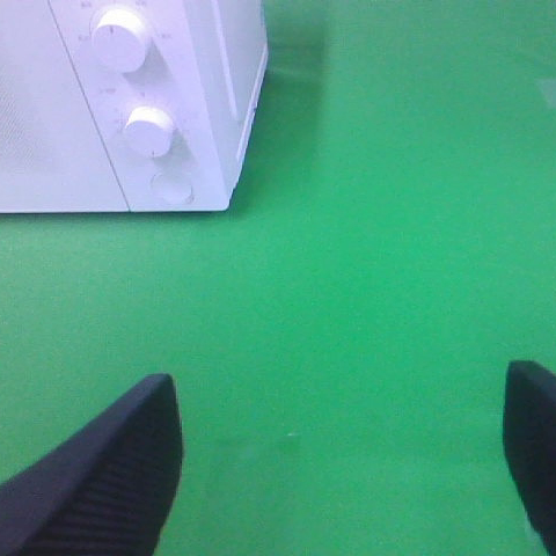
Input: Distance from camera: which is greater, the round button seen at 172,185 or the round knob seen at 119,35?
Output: the round button
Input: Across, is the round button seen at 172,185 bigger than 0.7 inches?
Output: yes
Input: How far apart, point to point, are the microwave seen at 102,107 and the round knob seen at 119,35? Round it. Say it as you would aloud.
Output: three inches
